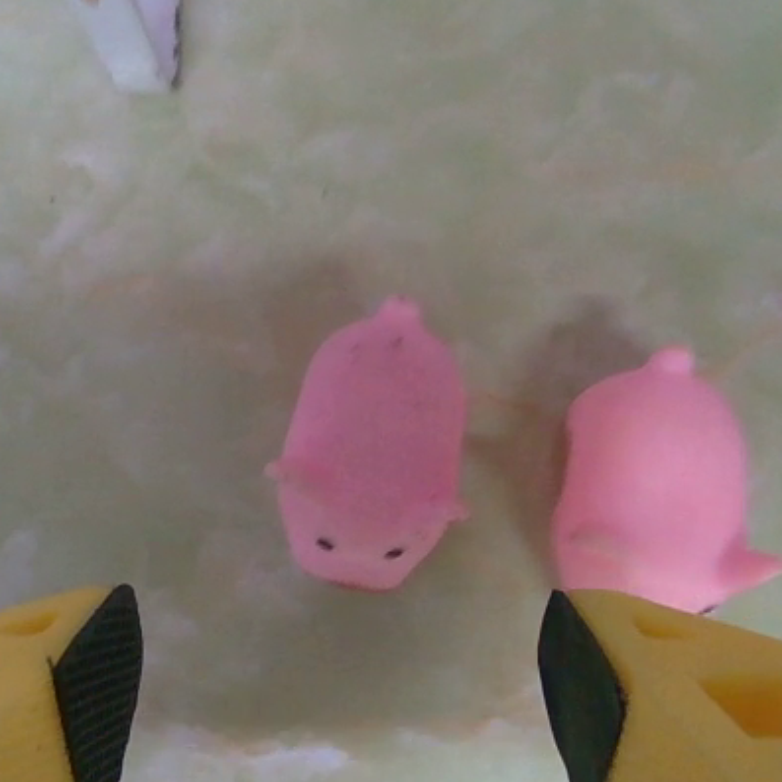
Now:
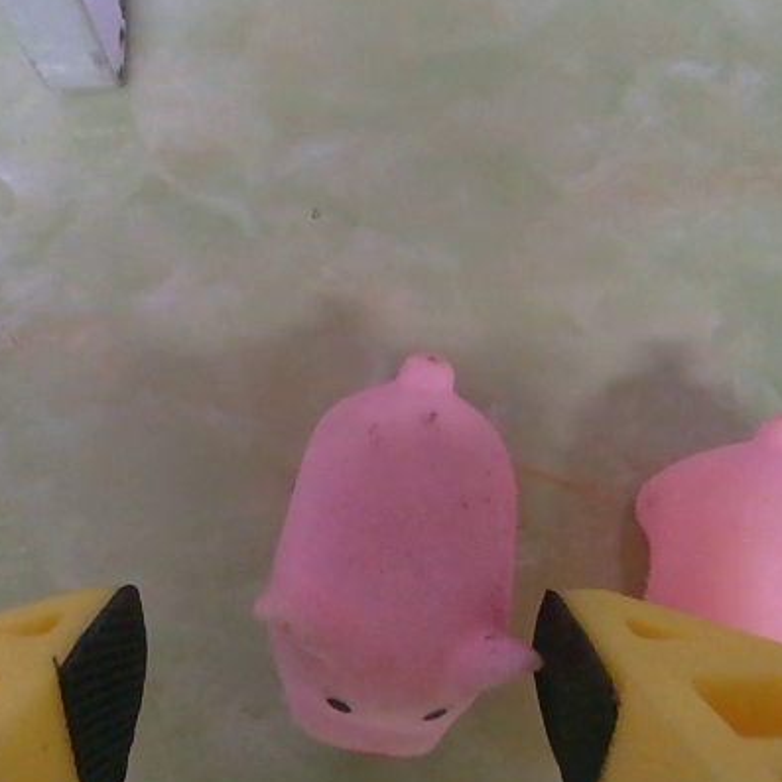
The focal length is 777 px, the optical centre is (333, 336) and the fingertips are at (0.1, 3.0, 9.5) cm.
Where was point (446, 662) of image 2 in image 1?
[403, 515]
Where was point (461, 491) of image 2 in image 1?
[420, 396]
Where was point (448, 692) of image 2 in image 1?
[404, 534]
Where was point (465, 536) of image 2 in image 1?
[419, 428]
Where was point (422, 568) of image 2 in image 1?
[388, 450]
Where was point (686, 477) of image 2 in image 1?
[596, 397]
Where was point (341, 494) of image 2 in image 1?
[328, 394]
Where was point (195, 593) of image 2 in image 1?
[226, 478]
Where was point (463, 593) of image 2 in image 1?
[418, 468]
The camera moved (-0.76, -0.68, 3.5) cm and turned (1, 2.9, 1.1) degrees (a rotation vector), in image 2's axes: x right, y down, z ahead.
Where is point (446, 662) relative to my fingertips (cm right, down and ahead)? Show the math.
Same point in image 1: (403, 515)
Lens distortion: small
Without the rotation = (403, 515) rotated by (-1, -2.9, -1.1) degrees = (367, 528)
Shift in y = 528 - 662 = -134 px
Pixels from centre = 528 - 336 = 192 px
Depth = (focal length · move down - pixels from centre · move ahead) / shift = (777 · (-0.68) - 192 · 3.5) / (-134) = (-528.36 - 672) / (-134) = -1200.36 / (-134) = 9.0 cm
Right of the camera = (x - centre x) · depth / focal length = (446 - 333) · 9.0 / 777 = 1.3 cm
Down from the camera = (y - centre y) · depth / focal length = (662 - 336) · 9.0 / 777 = 3.8 cm
From the fingertips = (right, down, depth) - fingertips = (1.3, 3.8, 9.0) - (0.1, 3.0, 9.5) = (1.2, 0.8, -0.5) cm
Would closing now pinch that exact spot? yes
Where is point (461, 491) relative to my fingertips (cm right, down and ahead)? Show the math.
Same point in image 1: (420, 396)
Lens distortion: small
Without the rotation = (420, 396) rotated by (-1, -2.9, -1.1) degrees = (382, 408)
Shift in y = 408 - 491 = -83 px
Pixels from centre = 408 - 336 = 72 px
Depth = (focal length · move down - pixels from centre · move ahead) / shift = (777 · (-0.68) - 72 · 3.5) / (-83) = (-528.36 - 252) / (-83) = -780.36 / (-83) = 9.4 cm
Right of the camera = (x - centre x) · depth / focal length = (461 - 333) · 9.4 / 777 = 1.5 cm
Down from the camera = (y - centre y) · depth / focal length = (491 - 336) · 9.4 / 777 = 1.9 cm
From the fingertips = (right, down, depth) - fingertips = (1.5, 1.9, 9.4) - (0.1, 3.0, 9.5) = (1.4, -1.1, -0.1) cm
Would closing now pinch that exact spot? maybe
